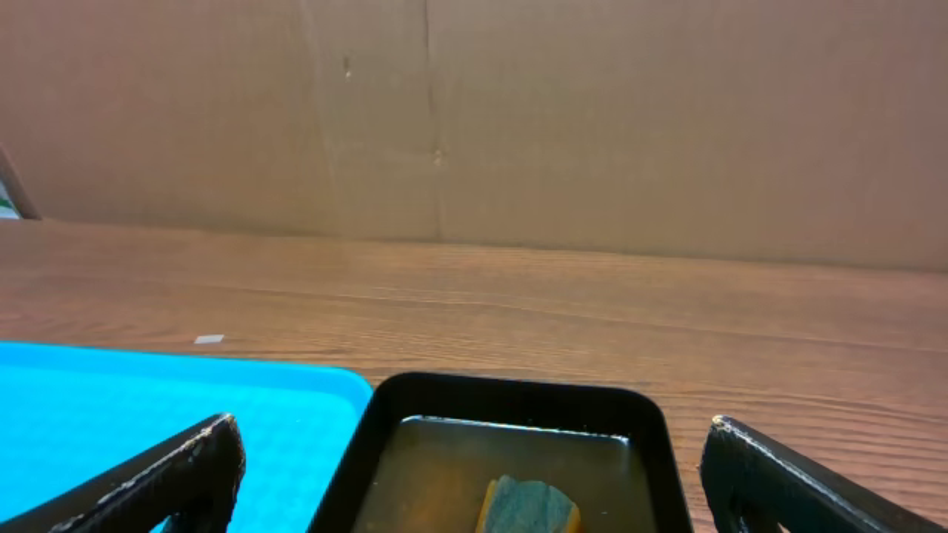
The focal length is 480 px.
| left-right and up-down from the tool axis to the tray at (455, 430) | Left by 1.1 cm, then down by 17.7 cm |
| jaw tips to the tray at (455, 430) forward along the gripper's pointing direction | 18.9 cm |
